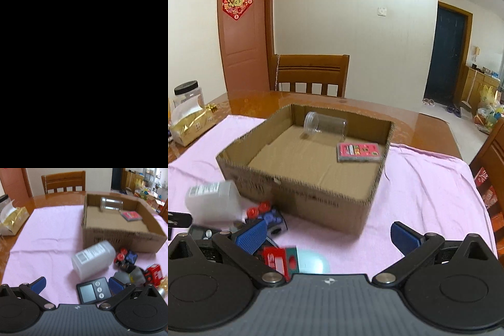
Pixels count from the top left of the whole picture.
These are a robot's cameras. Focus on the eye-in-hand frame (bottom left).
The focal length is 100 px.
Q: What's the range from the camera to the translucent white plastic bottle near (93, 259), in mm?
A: around 175 mm
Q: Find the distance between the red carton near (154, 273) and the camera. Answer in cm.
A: around 16.7 cm
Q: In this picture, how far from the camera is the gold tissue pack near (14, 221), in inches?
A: around 11.2 in
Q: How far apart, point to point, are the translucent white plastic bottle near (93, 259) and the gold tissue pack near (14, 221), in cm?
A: around 33.1 cm
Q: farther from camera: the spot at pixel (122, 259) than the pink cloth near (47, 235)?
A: no
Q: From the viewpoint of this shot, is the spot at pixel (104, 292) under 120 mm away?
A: no
